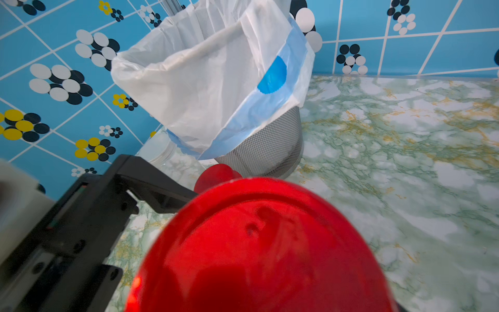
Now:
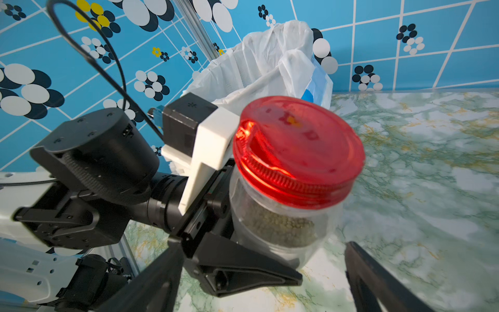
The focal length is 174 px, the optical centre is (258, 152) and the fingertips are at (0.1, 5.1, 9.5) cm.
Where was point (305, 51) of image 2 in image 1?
[279, 5]
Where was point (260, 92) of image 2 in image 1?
[215, 58]
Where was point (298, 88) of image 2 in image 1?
[267, 54]
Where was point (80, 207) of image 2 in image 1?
out of view
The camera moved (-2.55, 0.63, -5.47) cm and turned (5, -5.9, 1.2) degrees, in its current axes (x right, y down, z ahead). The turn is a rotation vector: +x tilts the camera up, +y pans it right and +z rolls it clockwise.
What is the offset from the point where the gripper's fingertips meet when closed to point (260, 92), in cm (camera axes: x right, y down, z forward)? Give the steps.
In image 1: (215, 58)
Lens distortion: small
Without the rotation = (215, 58) rotated by (-5, 5.9, -1.2) degrees = (233, 79)
Parallax in x = 233 − 260 = -27 px
Pixels from centre = 233 − 258 = -25 px
Depth = (focal length × move right − pixels from centre × move ahead) / parallax = (174 × (-2.55) − (-25) × (-5.47)) / (-27) = (-443.7 − 136.75) / (-27) = -580.45 / (-27) = 21.5 cm
Right of the camera ≈ 0.2 cm
Down from the camera ≈ -6.9 cm
Offset = (right, down, depth) − fingertips = (0.2, -6.9, 21.5) − (0.1, 5.1, 9.5) = (0.1, -12.0, 12.0) cm
Would the fingertips close on that exact spot? no
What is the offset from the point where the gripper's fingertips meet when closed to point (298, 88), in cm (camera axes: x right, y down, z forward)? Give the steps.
In image 1: (267, 54)
Lens distortion: small
Without the rotation = (267, 54) rotated by (-5, 5.9, -1.2) degrees = (283, 72)
Parallax in y = 72 − 88 = -16 px
Pixels from centre = 72 − 152 = -80 px
Depth = (focal length × move down − pixels from centre × move ahead) / parallax = (174 × 0.63 − (-80) × (-5.47)) / (-16) = (109.62 − 437.6) / (-16) = -327.98 / (-16) = 20.5 cm
Right of the camera ≈ 4.6 cm
Down from the camera ≈ -7.1 cm
Offset = (right, down, depth) − fingertips = (4.6, -7.1, 20.5) − (0.1, 5.1, 9.5) = (4.5, -12.2, 11.0) cm
Would the fingertips close on that exact spot? no
